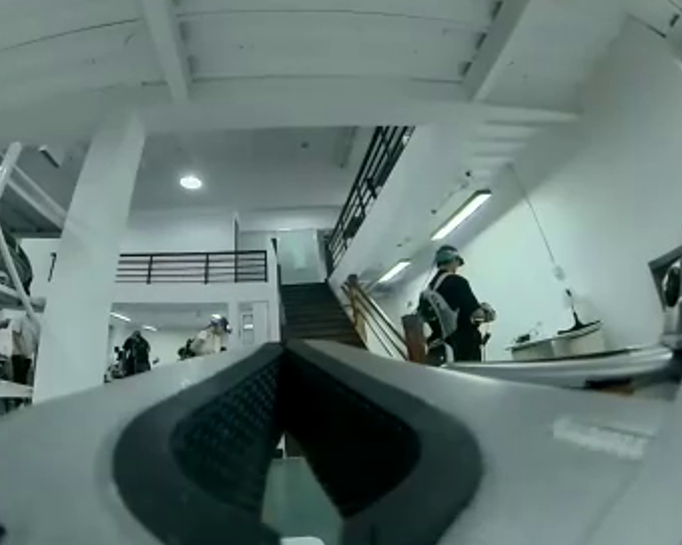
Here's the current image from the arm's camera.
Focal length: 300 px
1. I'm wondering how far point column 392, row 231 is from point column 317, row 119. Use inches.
109.3
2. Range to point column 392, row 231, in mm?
4478
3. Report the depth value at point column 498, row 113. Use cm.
214.6
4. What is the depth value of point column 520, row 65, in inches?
75.4
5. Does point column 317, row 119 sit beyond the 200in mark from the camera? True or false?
false
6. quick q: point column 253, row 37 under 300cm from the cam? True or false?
true
